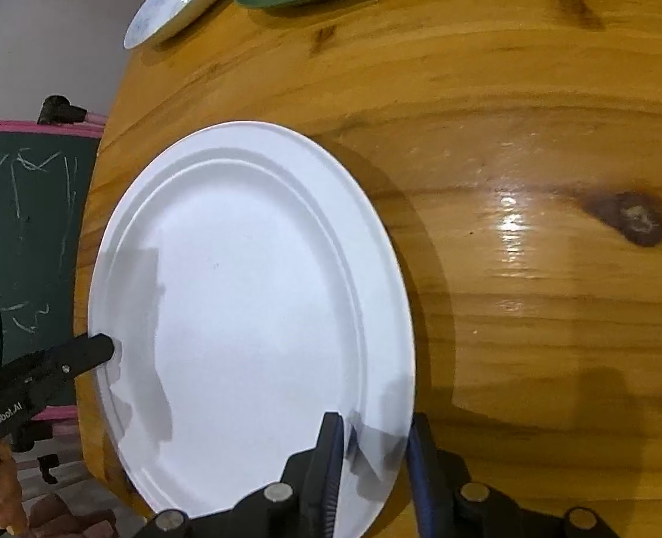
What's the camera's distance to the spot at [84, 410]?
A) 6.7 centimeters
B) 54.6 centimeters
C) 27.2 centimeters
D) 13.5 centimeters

C) 27.2 centimeters

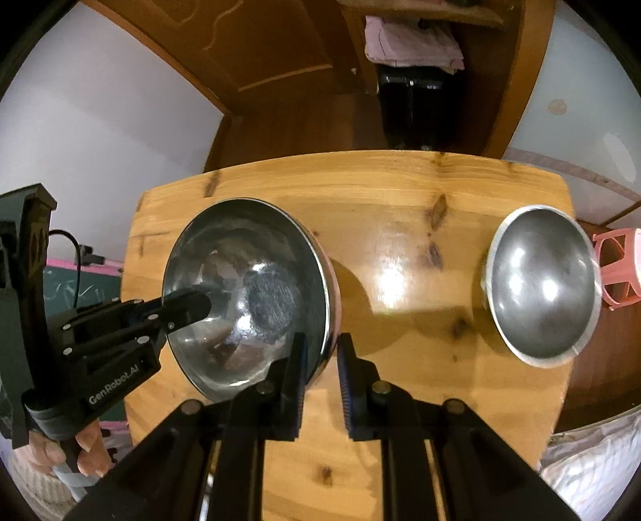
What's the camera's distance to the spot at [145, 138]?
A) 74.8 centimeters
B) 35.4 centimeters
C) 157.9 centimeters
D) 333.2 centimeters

A) 74.8 centimeters

